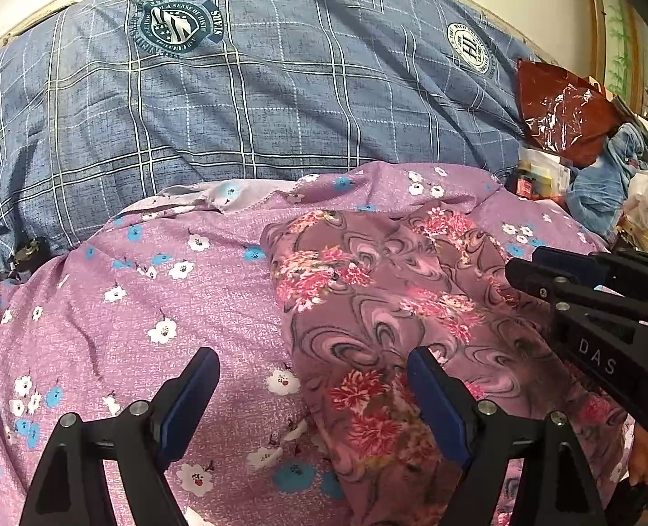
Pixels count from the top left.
> Determine the additional camera distance of the spot at pixel (175,253) over the spot at pixel (319,289). [centimeters]
9.4 centimeters
> What is the direct line distance between the spot at pixel (262,450) and the spot at pixel (312,509) (centimeters)?
4.2 centimeters
> Which sits in front relative to the camera, the spot at pixel (312,509) or the spot at pixel (242,285)?
the spot at pixel (312,509)
> Please compare the spot at pixel (235,260) and the spot at pixel (156,299) and say which is nearer to the camera.
the spot at pixel (156,299)
> The spot at pixel (262,450) — depth (centimeters)?
11.9 centimeters
